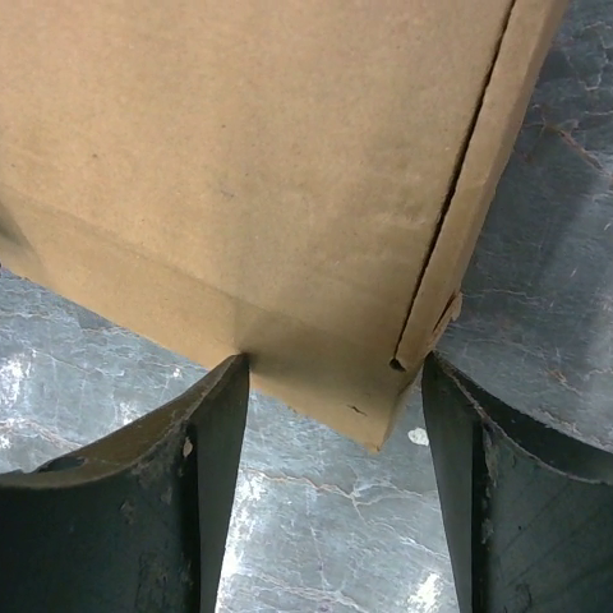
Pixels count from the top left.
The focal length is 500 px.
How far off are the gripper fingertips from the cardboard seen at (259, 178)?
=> Roughly 0.06 m
